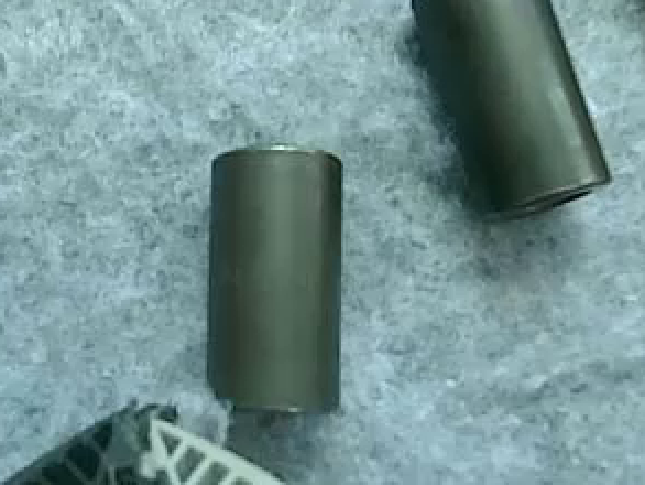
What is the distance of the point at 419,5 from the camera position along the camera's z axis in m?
0.141

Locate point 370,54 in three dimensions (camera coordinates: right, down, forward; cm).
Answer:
(0.7, -2.7, 14.8)

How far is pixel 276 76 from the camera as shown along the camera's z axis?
0.145m

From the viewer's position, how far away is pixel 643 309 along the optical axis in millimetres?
149

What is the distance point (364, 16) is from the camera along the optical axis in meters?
0.149

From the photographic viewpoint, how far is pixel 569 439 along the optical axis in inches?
5.69

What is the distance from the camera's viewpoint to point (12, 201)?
137 mm

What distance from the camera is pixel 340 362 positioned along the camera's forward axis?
0.132 metres

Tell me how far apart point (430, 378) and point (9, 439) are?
60 millimetres

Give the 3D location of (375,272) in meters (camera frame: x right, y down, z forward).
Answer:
(0.007, 0.004, 0.144)

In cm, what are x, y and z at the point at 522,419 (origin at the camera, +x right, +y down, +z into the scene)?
(2.8, 2.5, 14.4)

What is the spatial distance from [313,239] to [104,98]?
38 millimetres

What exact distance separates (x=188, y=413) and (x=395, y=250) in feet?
0.123

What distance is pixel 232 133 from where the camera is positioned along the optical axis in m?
0.143

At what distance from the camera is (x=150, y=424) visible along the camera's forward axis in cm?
12.6

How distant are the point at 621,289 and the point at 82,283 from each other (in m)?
0.077

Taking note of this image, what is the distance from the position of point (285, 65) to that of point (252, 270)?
35 mm

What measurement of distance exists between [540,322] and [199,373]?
4.9 centimetres
